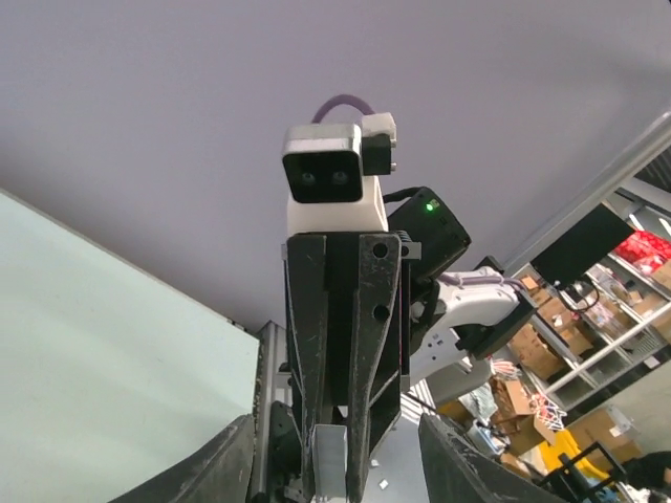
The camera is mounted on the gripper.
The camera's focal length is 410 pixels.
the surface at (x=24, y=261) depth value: 48.7 cm
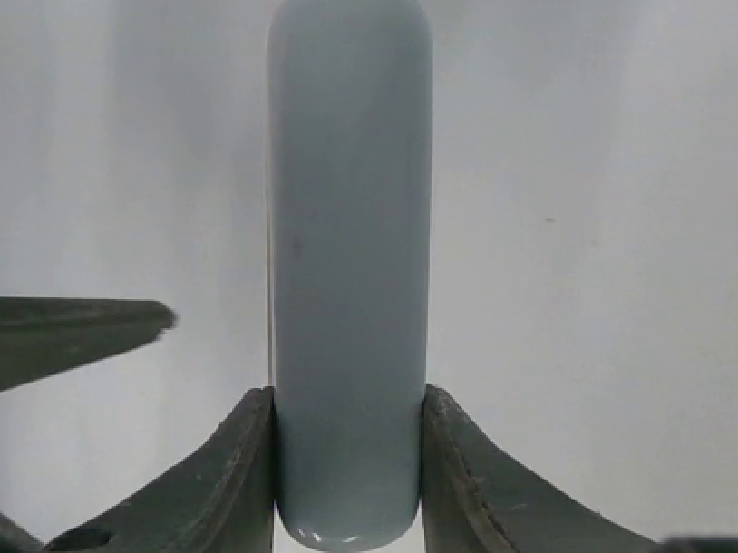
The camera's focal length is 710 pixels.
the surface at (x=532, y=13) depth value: 22.8 cm
